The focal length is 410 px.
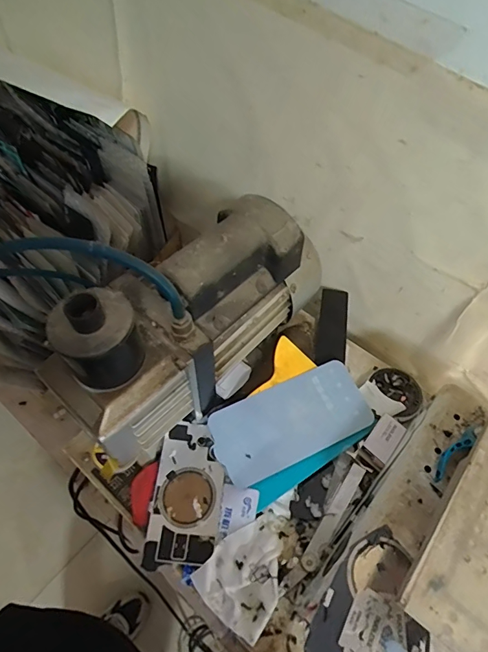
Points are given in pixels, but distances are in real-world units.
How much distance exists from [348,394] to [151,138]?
1.694 feet

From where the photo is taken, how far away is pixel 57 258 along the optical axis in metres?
0.572

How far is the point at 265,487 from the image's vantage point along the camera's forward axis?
38.8 cm

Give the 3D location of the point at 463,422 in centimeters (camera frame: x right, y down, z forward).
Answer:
(19.4, 8.5, 36.2)

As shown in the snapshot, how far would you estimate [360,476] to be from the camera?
396 mm

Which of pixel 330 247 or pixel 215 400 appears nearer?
pixel 215 400

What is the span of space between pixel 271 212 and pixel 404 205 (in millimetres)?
148

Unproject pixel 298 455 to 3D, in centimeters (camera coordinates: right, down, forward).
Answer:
(5.3, 12.7, 40.0)

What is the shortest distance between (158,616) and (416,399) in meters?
1.156

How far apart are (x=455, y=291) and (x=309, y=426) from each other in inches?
8.46

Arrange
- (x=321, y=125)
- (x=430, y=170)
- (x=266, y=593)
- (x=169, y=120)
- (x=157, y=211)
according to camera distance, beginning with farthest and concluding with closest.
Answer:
(x=157, y=211) > (x=169, y=120) > (x=321, y=125) > (x=430, y=170) > (x=266, y=593)

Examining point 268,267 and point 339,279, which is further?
point 339,279

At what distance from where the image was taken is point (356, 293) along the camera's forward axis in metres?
0.535

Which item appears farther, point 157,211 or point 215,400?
point 157,211

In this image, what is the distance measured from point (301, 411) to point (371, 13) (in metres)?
0.361

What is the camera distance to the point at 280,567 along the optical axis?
1.176 ft

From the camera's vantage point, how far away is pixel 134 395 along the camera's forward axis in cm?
31.0

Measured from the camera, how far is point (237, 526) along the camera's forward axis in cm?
37.5

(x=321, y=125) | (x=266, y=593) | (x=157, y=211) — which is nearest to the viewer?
(x=266, y=593)

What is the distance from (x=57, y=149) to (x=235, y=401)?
59.5 centimetres

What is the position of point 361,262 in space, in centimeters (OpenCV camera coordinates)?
(14.3, -7.8, 50.0)

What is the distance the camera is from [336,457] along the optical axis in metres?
0.406

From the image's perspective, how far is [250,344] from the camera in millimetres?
397
